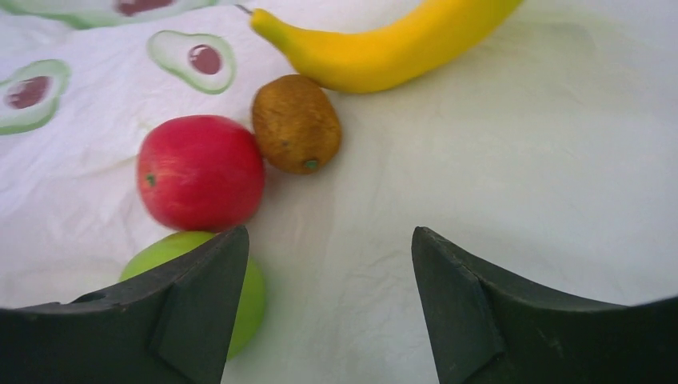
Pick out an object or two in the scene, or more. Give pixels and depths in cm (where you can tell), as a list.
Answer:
- green apple (244, 296)
- brown kiwi (297, 122): 20.3 cm
- yellow banana (384, 48): 19.6 cm
- red apple (200, 172)

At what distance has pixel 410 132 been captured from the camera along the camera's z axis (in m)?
0.21

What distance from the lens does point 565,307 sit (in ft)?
0.20

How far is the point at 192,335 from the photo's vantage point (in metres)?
0.09

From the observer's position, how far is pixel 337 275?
20.2 cm

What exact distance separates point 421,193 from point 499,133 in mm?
52

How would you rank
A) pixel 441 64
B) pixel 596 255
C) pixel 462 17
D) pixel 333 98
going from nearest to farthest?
pixel 596 255 < pixel 462 17 < pixel 441 64 < pixel 333 98

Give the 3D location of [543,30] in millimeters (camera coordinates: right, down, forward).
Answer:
(116, -90, 191)

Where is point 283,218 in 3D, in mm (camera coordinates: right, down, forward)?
(-36, 18, 234)

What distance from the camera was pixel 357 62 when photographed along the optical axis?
202 mm

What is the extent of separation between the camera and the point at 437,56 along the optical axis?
0.19m

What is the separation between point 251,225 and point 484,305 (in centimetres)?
19.3

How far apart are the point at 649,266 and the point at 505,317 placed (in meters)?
0.11

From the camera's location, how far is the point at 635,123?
0.16 metres

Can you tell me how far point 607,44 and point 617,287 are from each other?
120mm

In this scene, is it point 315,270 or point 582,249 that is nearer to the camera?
point 582,249

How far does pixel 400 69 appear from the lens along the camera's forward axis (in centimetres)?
20.2

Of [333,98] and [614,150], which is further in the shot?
[333,98]
